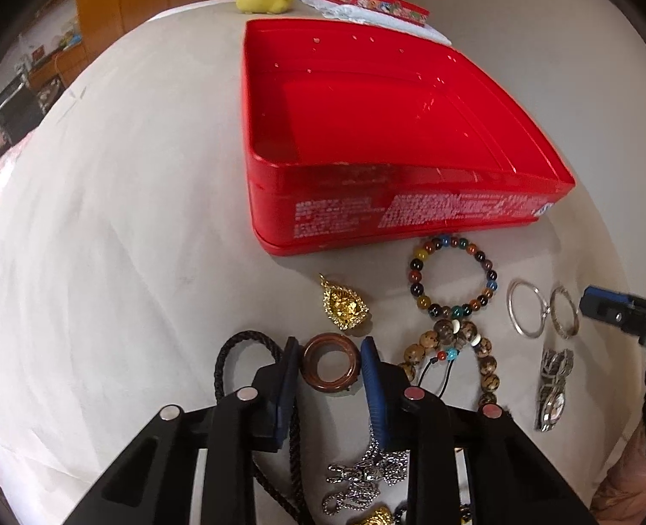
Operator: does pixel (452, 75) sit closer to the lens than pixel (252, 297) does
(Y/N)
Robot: N
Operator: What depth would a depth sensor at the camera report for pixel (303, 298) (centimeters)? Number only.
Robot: 11.8
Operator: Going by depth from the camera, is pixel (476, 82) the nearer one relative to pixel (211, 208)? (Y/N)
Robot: N
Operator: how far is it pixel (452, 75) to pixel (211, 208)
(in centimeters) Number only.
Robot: 31.1
